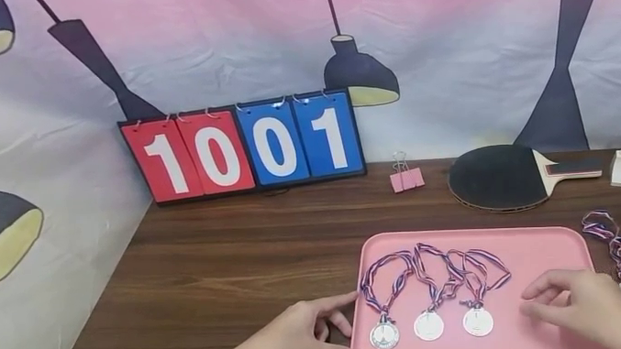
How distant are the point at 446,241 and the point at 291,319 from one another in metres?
0.24

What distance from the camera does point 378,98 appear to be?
0.68m

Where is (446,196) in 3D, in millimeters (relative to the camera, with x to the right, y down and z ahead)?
(207, 37, 637)

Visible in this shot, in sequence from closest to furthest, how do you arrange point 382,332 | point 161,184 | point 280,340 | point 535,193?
1. point 280,340
2. point 382,332
3. point 535,193
4. point 161,184

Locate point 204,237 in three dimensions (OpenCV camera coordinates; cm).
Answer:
(-15.9, 11.0, 71.3)

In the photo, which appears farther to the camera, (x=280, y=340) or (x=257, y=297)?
(x=257, y=297)

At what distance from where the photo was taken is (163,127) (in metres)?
0.73

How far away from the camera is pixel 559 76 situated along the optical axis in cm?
54.8

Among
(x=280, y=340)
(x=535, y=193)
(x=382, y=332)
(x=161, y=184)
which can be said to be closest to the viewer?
(x=280, y=340)

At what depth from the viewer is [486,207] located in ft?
1.98

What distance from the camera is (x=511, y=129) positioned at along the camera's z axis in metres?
0.65

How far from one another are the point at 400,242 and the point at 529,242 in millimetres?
179

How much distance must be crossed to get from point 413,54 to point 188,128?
36.5cm

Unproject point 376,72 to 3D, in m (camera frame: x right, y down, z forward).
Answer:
(0.098, -0.166, 0.639)

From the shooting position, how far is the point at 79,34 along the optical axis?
0.62 meters

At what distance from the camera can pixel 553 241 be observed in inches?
20.84

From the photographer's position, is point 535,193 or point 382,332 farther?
point 535,193

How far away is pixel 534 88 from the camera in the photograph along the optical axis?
0.58 meters

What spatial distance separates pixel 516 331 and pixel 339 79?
1.506 feet

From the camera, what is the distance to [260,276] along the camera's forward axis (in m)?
0.63

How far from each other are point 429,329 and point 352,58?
1.376 feet

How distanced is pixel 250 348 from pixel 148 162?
42.9 centimetres
